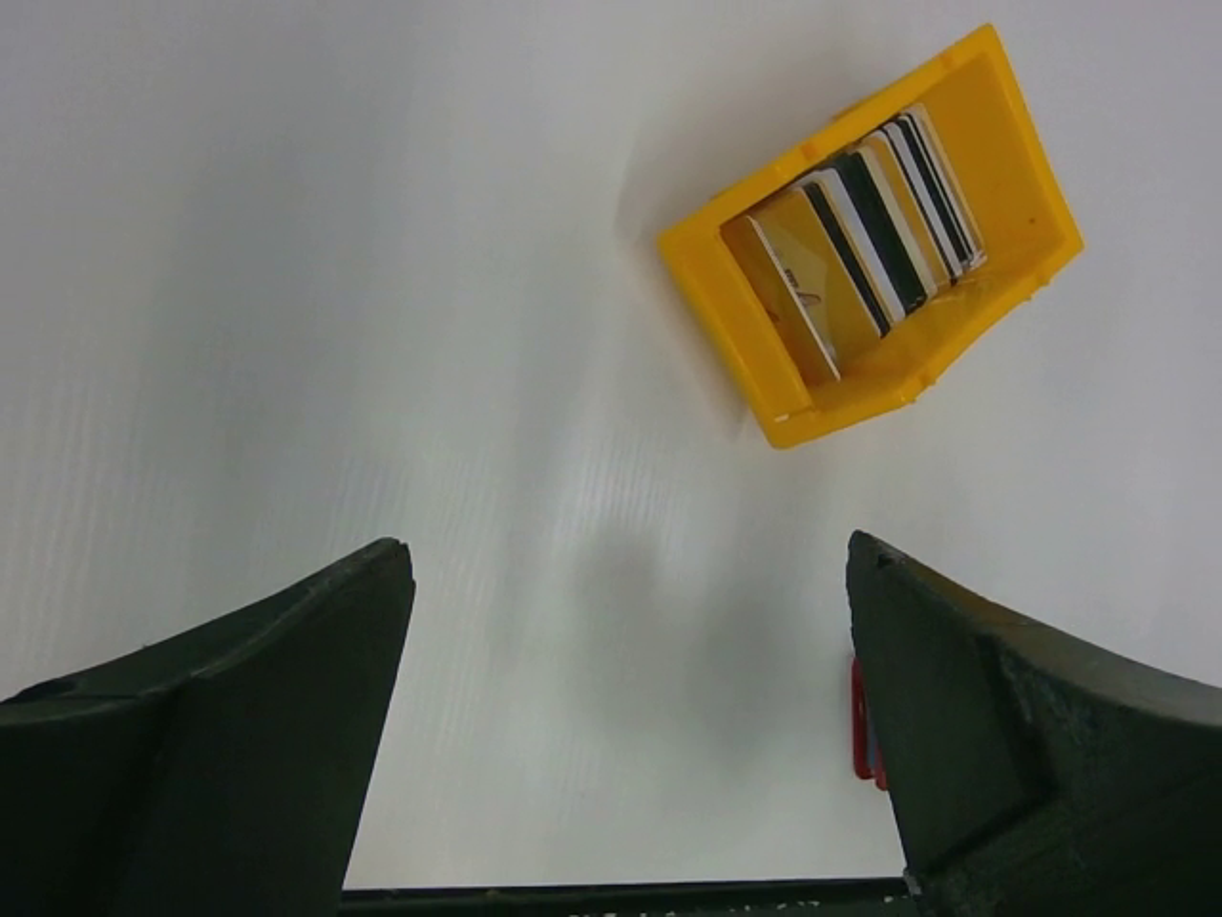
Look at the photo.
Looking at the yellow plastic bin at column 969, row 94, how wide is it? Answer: 11.8 centimetres
